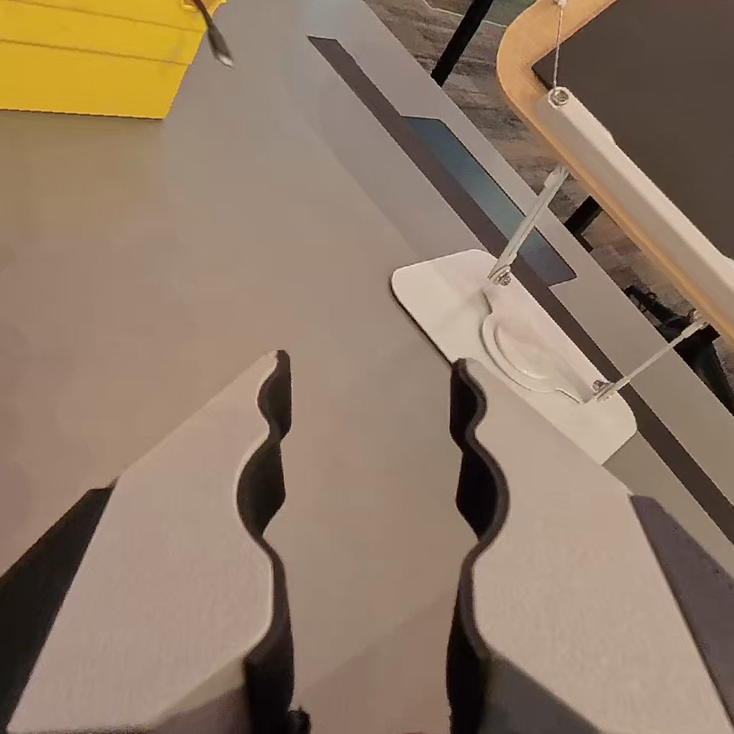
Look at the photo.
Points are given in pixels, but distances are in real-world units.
distance the spot at pixel 681,90 to the spot at pixel 599,28	7.0cm
farther object (the spot at pixel 358,456 | the spot at pixel 564,513)	the spot at pixel 358,456
depth to the spot at pixel 137,25	43.5cm
